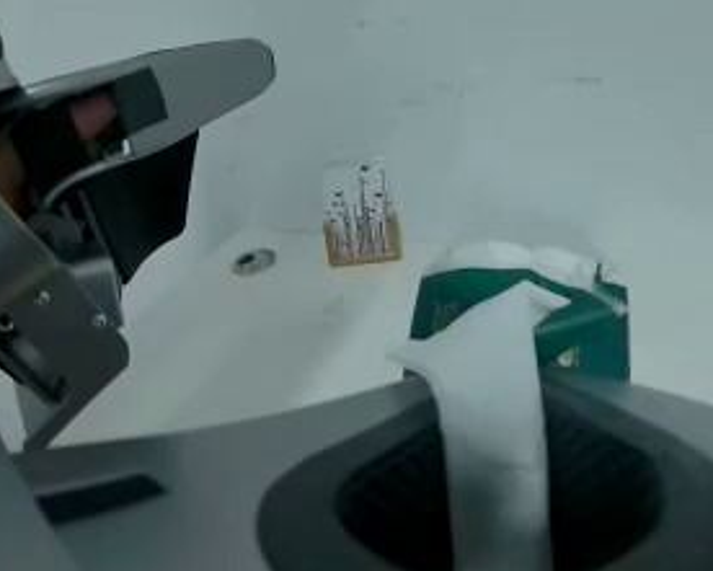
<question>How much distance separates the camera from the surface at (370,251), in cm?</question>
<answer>Approximately 55.0 centimetres</answer>
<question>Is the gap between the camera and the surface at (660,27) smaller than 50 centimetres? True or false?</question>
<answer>True</answer>
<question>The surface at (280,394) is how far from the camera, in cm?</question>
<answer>Approximately 41.3 centimetres</answer>
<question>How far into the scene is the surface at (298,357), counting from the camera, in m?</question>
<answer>Approximately 0.446 metres</answer>
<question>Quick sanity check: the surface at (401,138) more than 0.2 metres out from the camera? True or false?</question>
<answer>True</answer>
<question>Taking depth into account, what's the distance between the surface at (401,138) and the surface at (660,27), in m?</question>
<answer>Approximately 0.350 metres</answer>
